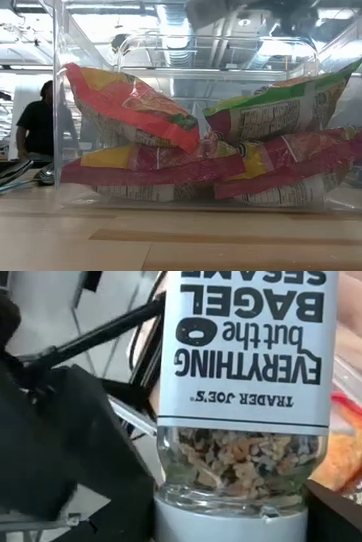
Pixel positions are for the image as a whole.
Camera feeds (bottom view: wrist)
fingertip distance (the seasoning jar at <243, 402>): 3.8 centimeters
